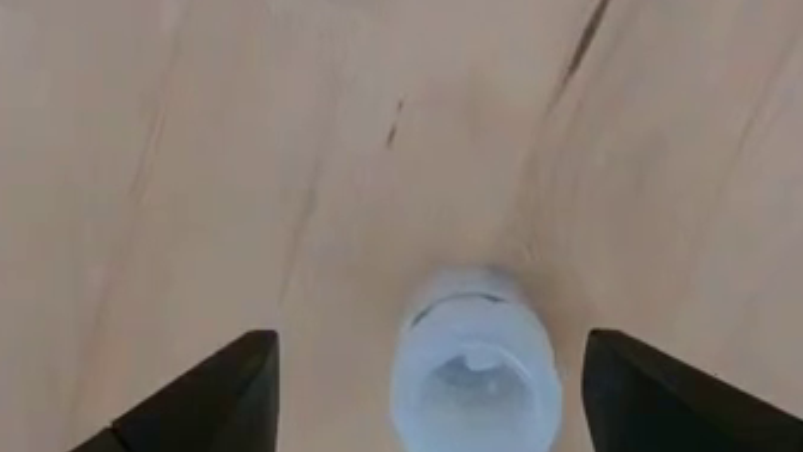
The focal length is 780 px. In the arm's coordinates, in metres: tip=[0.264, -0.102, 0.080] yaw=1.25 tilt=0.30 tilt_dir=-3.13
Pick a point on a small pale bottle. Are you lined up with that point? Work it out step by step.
Small pale bottle: at (476, 379)
Where the gripper would land: (432, 330)
Error right in the picture ≈ 0.008 m
Error up in the picture ≈ -0.008 m
Picture right, in the arm's axes = (cos(yaw), sin(yaw)) = (cos(1.25), sin(1.25)) = (0.315, 0.949)
Picture up, in the arm's axes = (-sin(yaw), cos(yaw)) = (-0.949, 0.315)
Move = error right × picture right + error up × picture up = 0.008 × (0.315, 0.949) + (-0.008) × (-0.949, 0.315) = (0.010, 0.005) m
New position = tip + move = (0.264, -0.102) + (0.010, 0.005) = (0.274, -0.097) m
Length of the move = √(0.010² + 0.005²) = 0.011 m
Lined up (within 0.02 m)? 0.011 < 0.02, so yes
